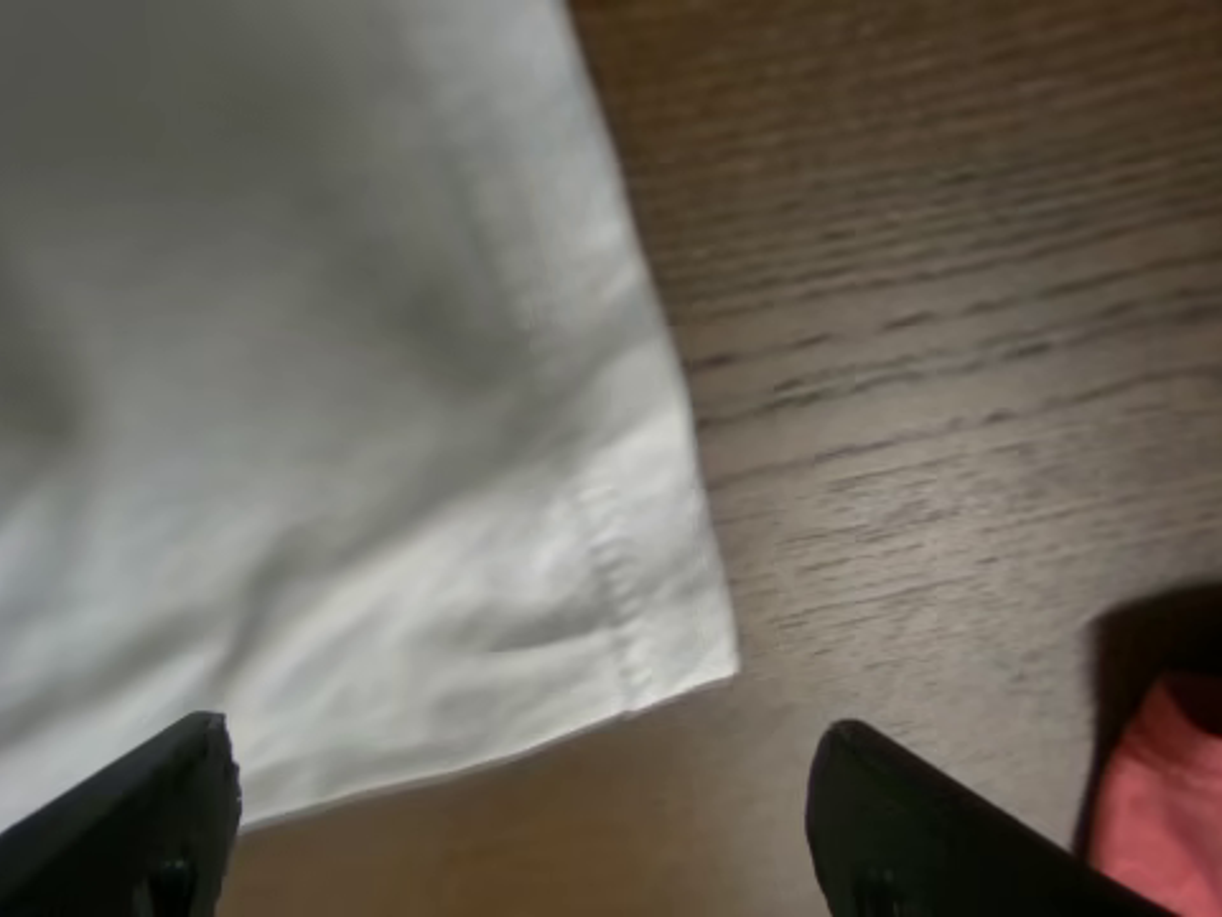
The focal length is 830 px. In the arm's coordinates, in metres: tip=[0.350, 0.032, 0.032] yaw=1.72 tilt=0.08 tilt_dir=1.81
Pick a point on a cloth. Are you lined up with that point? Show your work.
Cloth: at (204, 431)
Where the gripper would land: (500, 559)
Offset right in the picture ≈ -0.044 m
Offset up in the picture ≈ 0.024 m
Picture right, in the arm's axes = (cos(yaw), sin(yaw)) = (cos(1.72), sin(1.72)) = (-0.149, 0.989)
Picture up, in the arm's axes = (-sin(yaw), cos(yaw)) = (-0.989, -0.149)
Move = offset right * picture right + offset up * picture up = -0.044 * (-0.149, 0.989) + 0.024 * (-0.989, -0.149) = (-0.017, -0.047) m
New position = tip + move = (0.350, 0.032) + (-0.017, -0.047) = (0.333, -0.015) m
Distance to move = sqrt((-0.017)^2 + (-0.047)^2) = 0.050 m
Lined up (within 0.02 m)? 0.050 >= 0.02, so no
